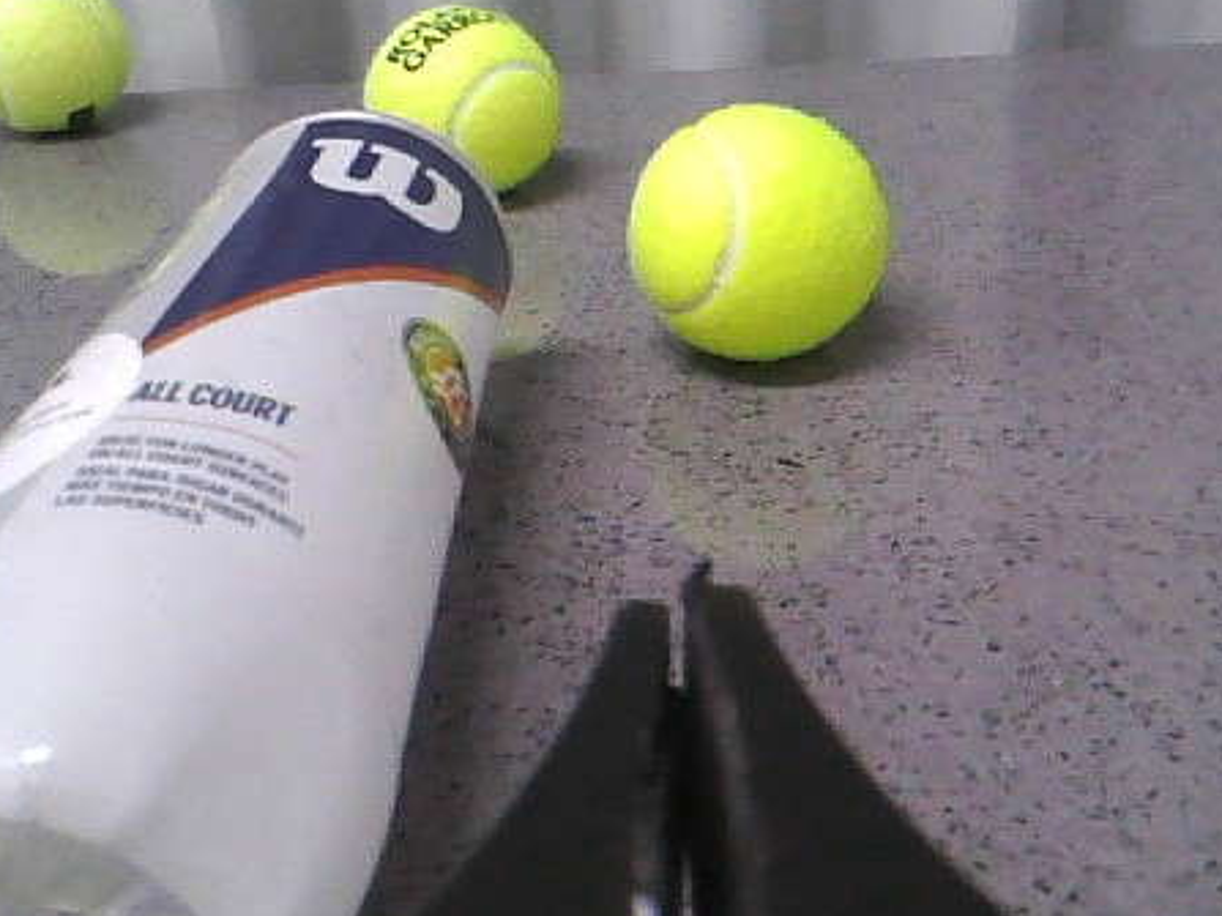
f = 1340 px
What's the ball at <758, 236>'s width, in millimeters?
Approximately 64 millimeters

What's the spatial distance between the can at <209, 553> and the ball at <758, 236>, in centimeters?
Approximately 17.2 centimeters

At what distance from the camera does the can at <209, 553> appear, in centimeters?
Approximately 16.8 centimeters

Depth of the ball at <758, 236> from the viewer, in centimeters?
Approximately 31.4 centimeters

